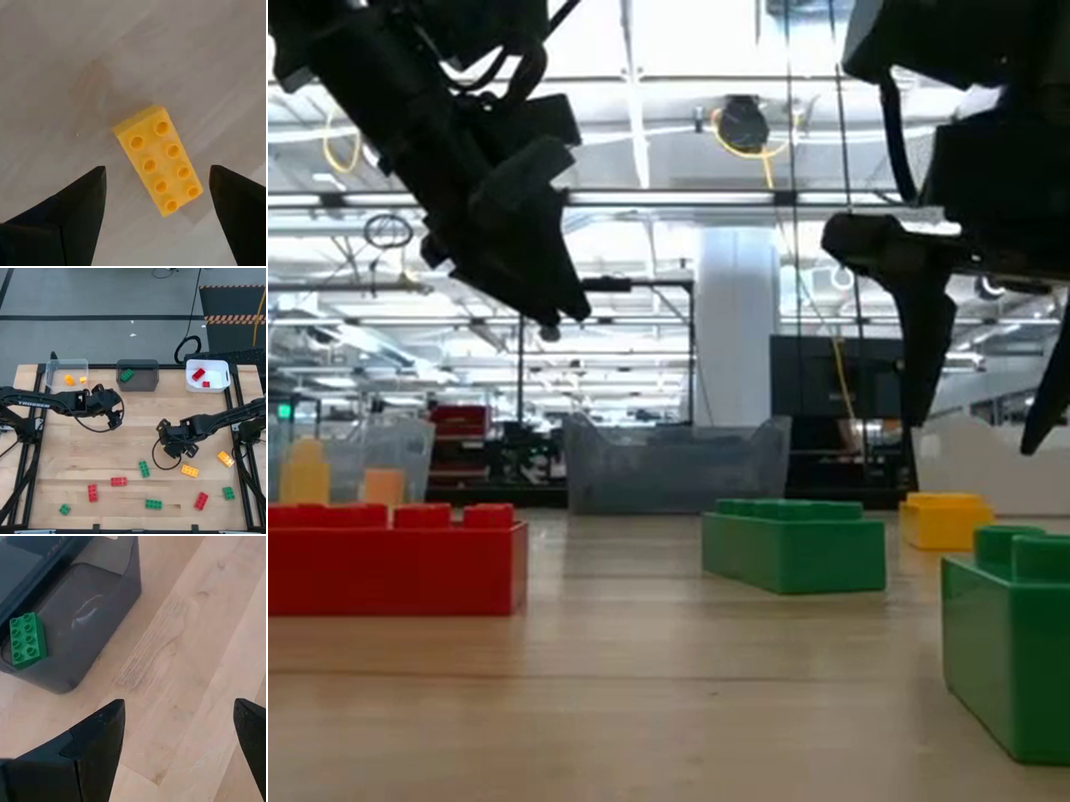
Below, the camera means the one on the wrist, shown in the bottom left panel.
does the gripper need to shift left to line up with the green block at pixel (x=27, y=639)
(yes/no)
Yes

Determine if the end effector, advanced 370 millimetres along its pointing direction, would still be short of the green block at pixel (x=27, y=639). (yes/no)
No

